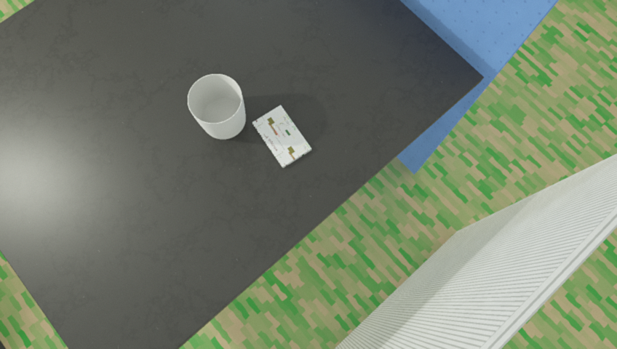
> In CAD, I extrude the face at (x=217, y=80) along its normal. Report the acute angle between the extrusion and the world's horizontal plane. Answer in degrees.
2°
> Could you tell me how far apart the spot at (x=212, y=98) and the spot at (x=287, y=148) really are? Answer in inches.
8 inches
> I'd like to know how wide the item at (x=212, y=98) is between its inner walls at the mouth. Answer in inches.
4 inches
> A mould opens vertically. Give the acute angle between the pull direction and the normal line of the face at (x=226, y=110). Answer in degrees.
0°
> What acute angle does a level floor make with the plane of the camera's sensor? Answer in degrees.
16°
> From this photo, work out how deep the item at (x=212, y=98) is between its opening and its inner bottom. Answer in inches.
4 inches
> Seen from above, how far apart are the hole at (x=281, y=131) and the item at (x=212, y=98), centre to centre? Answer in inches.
5 inches
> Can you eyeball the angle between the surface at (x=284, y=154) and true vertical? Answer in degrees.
90°
